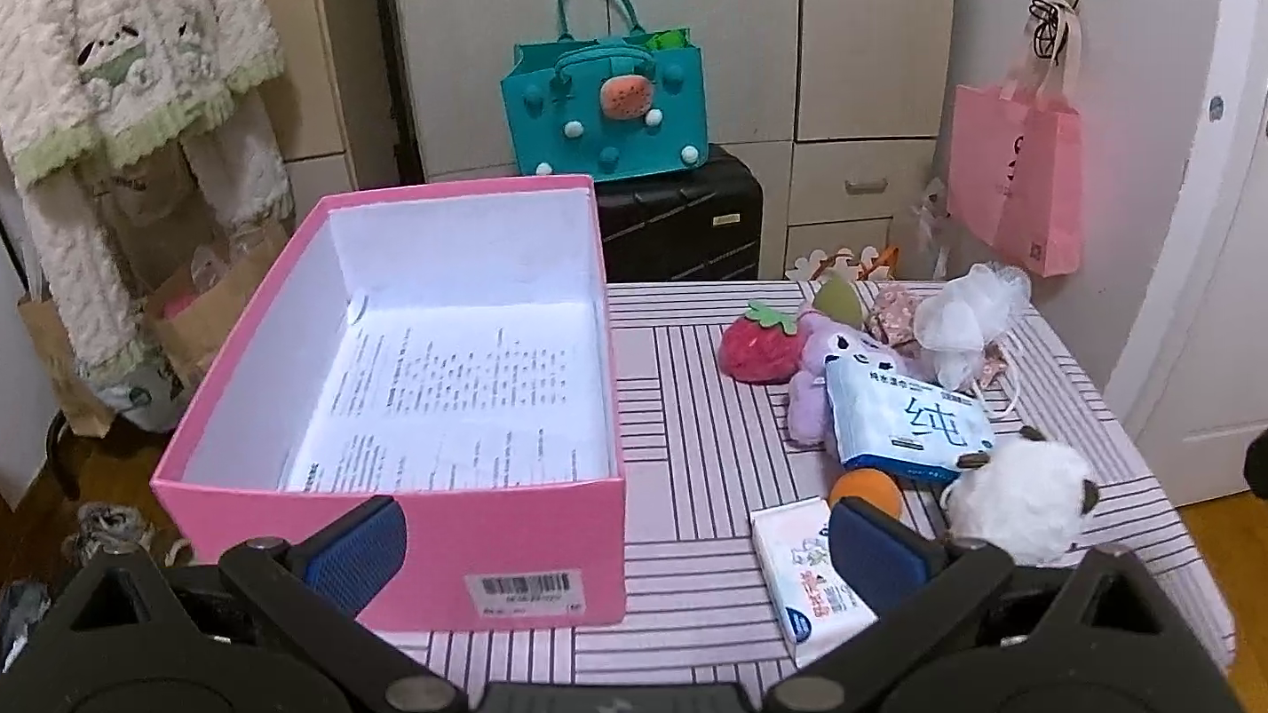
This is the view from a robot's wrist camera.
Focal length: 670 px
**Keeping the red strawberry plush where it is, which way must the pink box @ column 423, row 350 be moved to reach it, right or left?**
right

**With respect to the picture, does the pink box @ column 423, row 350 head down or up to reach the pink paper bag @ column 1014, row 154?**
up

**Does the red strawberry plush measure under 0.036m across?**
nope

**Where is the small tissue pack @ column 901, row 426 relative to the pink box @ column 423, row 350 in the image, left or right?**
right

